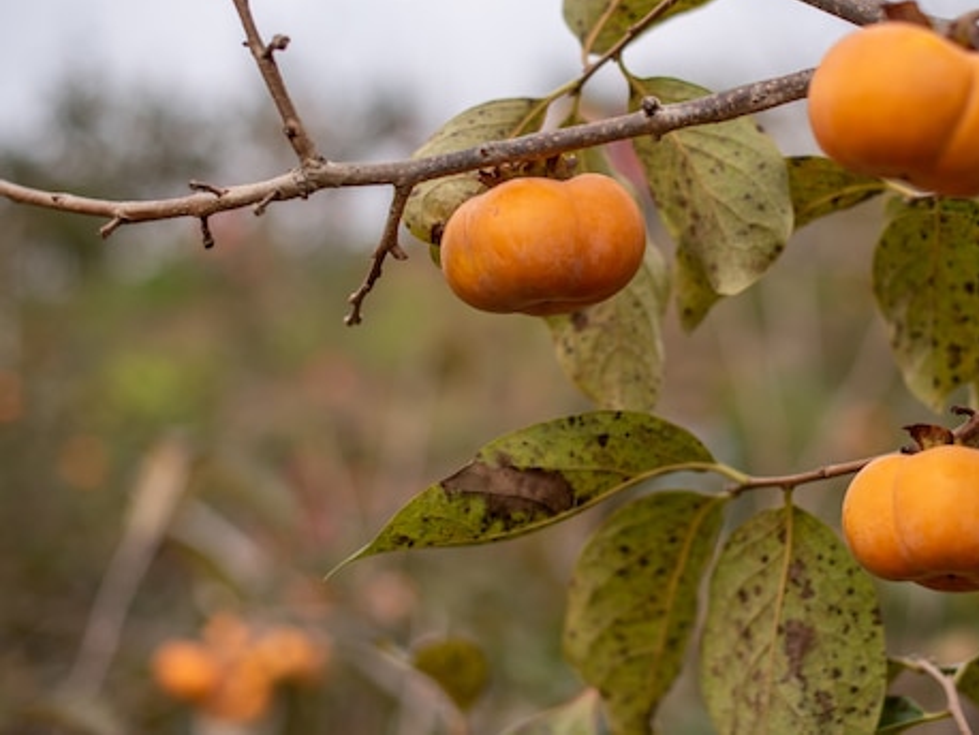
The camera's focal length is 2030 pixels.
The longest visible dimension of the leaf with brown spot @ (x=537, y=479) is 130mm.
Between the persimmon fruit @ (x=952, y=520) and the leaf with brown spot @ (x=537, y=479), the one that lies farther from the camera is the leaf with brown spot.
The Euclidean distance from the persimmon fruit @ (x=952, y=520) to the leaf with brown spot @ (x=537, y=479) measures 161mm.
